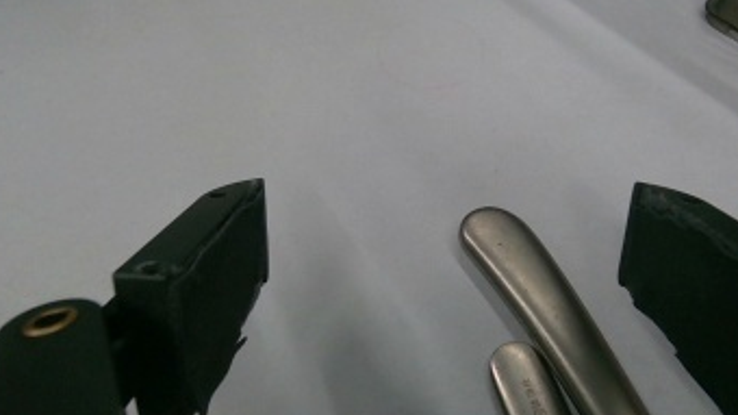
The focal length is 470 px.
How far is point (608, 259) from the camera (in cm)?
12.3
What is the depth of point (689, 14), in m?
0.178
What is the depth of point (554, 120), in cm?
15.1
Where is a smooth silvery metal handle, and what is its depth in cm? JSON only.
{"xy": [506, 250], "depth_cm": 12.2}
